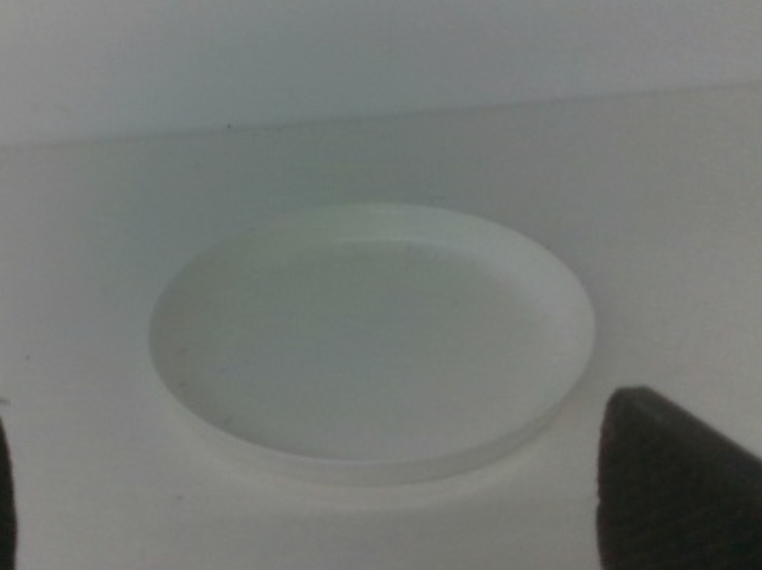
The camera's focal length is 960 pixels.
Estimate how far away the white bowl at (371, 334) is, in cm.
40.1
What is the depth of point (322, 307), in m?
0.435
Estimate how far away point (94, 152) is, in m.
0.620
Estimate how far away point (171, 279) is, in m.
0.474
